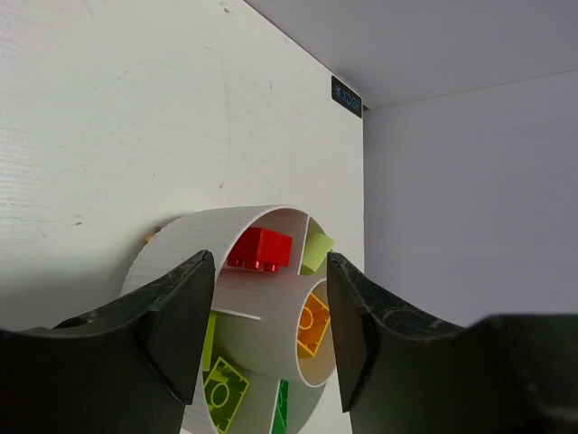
1. Checking: how far is the spot at (564, 236) from the spot at (75, 18) in cm? Leave out the unit.
59.4
2. Checking: how far is the spot at (57, 272) from the red lego at (261, 249) in cm? Leave out the unit.
11.6
3. Checking: how far is the dish at (181, 237) from the spot at (372, 226) in cm? Leave out the unit.
47.4
4. Checking: how far is the spot at (503, 271) from the spot at (62, 257) in cm? Leave out the unit.
55.4
5. Which sits further from the lens, the spot at (503, 271) or the dish at (181, 237)?
spot at (503, 271)
6. please estimate depth for the red lego at (261, 249)
In cm, please. Leave out the unit.
20.3
